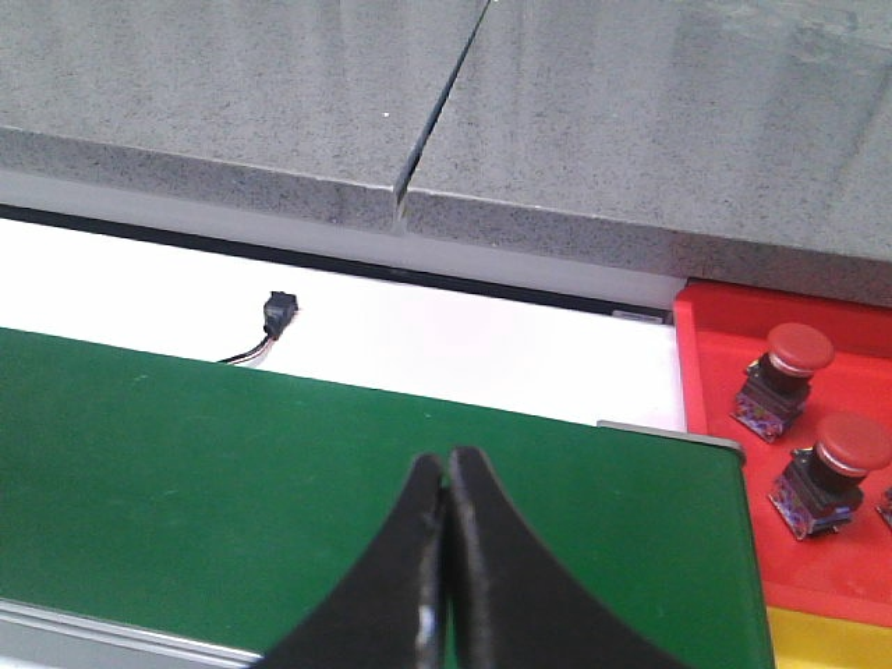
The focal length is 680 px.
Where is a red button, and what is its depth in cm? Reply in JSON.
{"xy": [800, 347], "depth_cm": 41.5}
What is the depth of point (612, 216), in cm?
47.9
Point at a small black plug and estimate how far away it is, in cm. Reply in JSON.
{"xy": [280, 307], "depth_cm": 51.5}
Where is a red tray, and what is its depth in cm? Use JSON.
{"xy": [838, 574], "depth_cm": 38.9}
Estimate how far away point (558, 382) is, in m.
0.490
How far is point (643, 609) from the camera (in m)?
0.303
